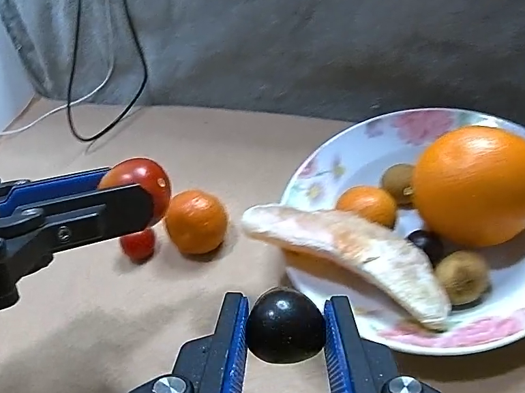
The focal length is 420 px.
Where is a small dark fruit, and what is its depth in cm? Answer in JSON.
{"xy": [286, 327], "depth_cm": 10.7}
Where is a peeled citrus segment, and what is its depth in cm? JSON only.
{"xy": [361, 255], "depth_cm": 18.9}
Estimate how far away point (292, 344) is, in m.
0.107
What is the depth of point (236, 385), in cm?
8.8
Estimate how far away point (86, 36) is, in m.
0.405
